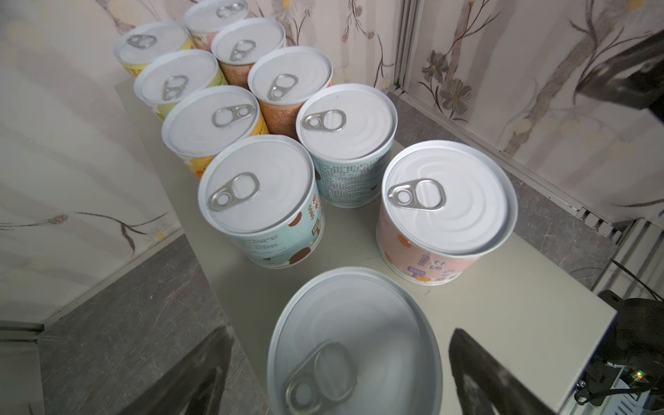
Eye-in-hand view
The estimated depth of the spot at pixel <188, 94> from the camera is 7.9in.
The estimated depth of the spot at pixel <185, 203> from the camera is 8.8in.
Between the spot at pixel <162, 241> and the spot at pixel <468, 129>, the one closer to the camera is the spot at pixel <162, 241>.
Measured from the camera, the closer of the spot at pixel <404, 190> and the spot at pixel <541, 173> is the spot at pixel <404, 190>.
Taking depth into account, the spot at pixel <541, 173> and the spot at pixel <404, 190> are 28.5in apart.
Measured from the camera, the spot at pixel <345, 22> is 24.0in away.
